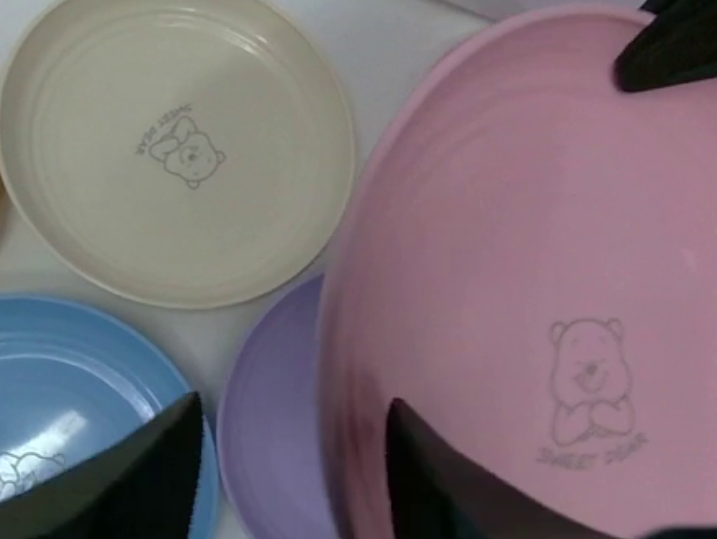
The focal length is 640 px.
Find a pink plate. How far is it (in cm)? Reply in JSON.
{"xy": [586, 271], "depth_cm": 18.8}
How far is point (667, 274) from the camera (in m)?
0.197
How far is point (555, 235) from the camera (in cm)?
18.4
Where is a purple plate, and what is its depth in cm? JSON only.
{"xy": [270, 457], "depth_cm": 37.0}
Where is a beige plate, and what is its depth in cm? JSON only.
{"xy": [175, 140], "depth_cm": 37.7}
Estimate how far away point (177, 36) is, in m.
0.385
